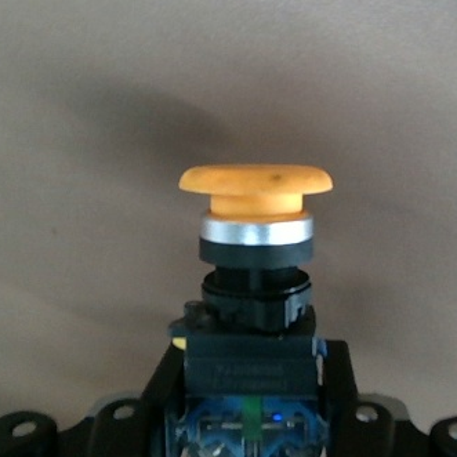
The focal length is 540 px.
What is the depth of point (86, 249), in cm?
18.1
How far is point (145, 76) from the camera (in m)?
0.165
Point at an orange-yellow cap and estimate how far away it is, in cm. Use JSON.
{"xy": [246, 193], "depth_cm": 12.7}
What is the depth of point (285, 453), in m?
0.127
